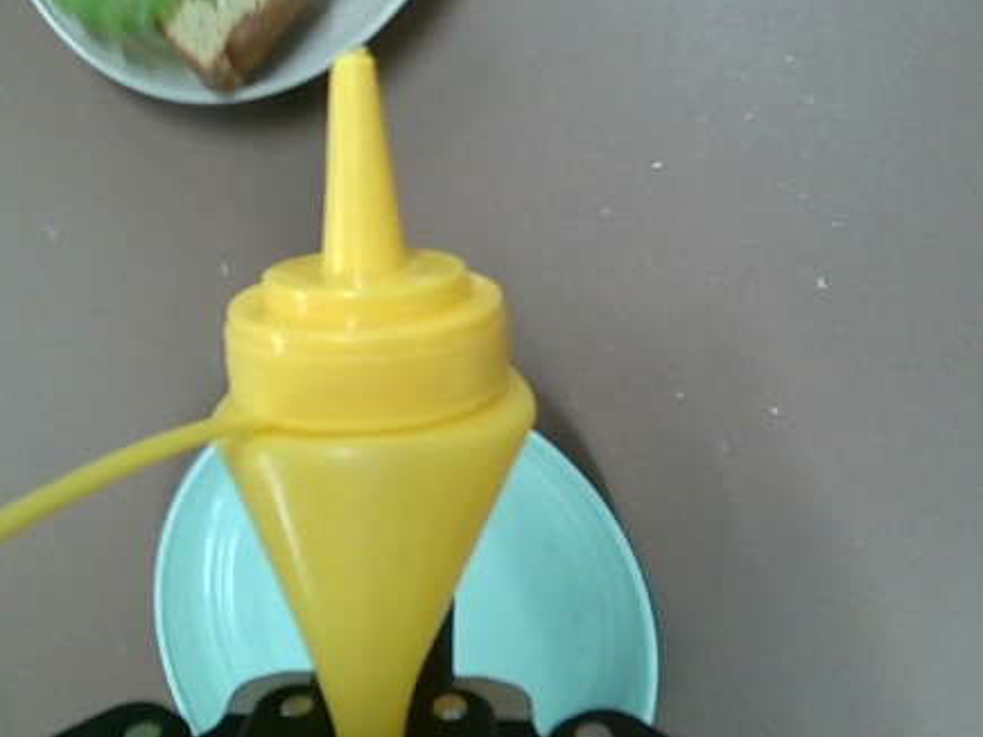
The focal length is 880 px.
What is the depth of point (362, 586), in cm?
11.1
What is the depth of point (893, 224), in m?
0.290
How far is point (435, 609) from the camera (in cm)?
11.6
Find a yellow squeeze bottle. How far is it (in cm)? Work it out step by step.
Pixel: (373, 378)
Opposite edges: (241, 496), (533, 408)
Apparent size = √((533 − 241)² + (496 − 408)²) = 305 px
True size ≈ 4.0 cm
Depth = focal length × true size / apparent size = 880 × 4.0 / 305 = 11.5 cm
